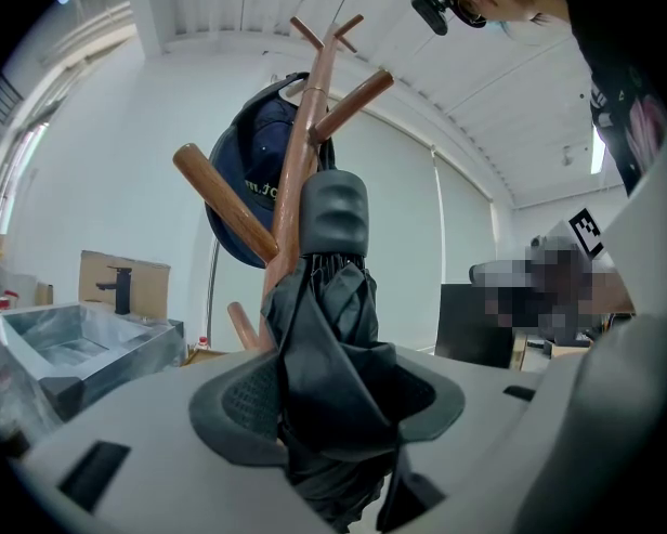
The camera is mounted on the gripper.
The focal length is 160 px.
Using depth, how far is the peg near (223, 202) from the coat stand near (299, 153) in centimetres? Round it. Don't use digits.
Nine centimetres.

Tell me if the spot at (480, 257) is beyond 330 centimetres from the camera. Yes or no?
No.

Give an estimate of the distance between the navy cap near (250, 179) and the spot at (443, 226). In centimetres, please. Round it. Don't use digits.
One hundred eighty-seven centimetres.

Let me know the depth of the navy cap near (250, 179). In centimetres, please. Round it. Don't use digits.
Seventeen centimetres.

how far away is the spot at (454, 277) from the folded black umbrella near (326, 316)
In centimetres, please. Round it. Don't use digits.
One hundred ninety-six centimetres.

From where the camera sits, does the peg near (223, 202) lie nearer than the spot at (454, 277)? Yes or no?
Yes.

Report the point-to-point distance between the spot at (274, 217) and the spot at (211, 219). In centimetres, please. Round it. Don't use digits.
Five centimetres.

